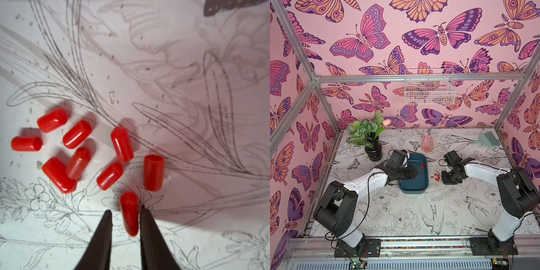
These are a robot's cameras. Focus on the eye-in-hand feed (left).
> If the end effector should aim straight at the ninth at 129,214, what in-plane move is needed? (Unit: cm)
0.1 to the right / 0.3 up
